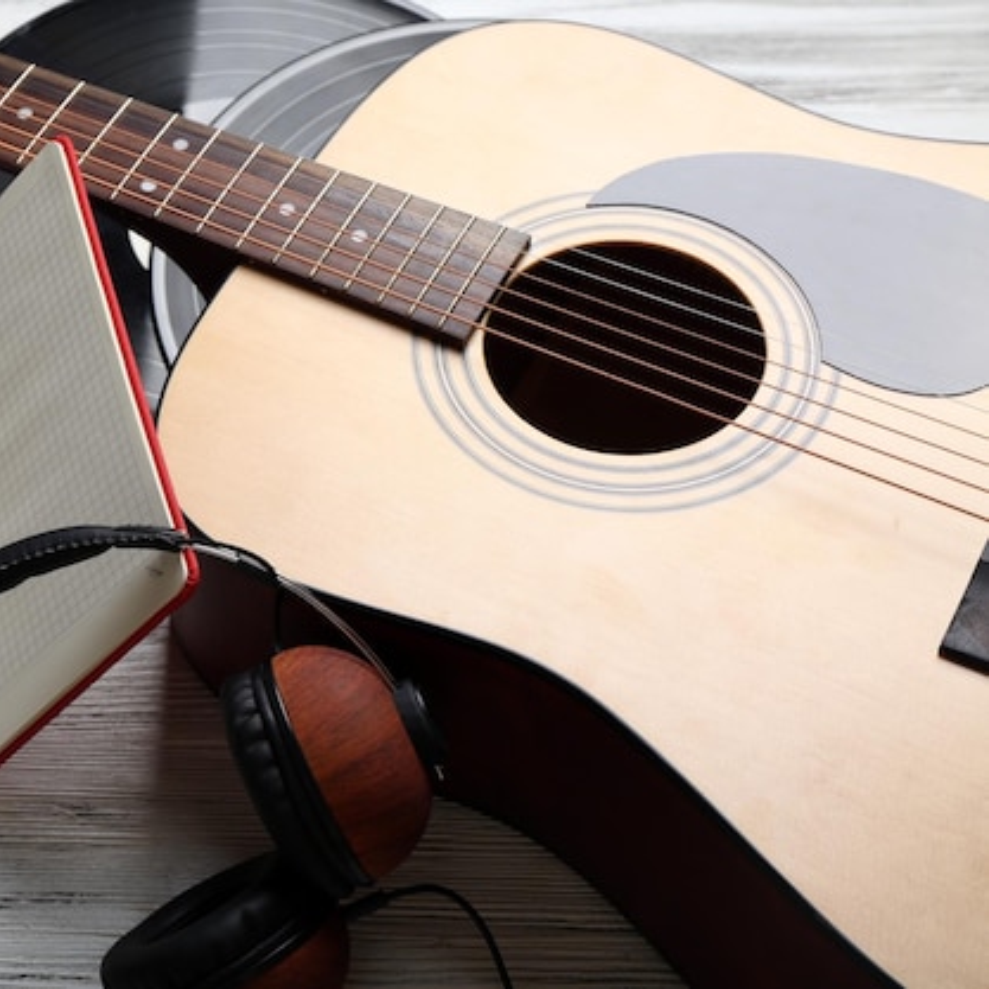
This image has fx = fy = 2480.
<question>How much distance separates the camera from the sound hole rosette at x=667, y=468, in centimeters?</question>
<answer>80.5 centimeters</answer>
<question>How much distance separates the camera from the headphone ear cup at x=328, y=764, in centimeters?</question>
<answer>76.3 centimeters</answer>
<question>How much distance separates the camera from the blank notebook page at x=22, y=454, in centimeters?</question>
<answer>84.4 centimeters</answer>
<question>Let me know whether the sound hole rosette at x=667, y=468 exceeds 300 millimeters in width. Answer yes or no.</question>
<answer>no</answer>
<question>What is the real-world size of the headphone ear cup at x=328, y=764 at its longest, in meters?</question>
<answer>0.075 meters</answer>
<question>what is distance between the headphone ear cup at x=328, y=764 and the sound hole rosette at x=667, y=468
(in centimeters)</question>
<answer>15.0 centimeters</answer>
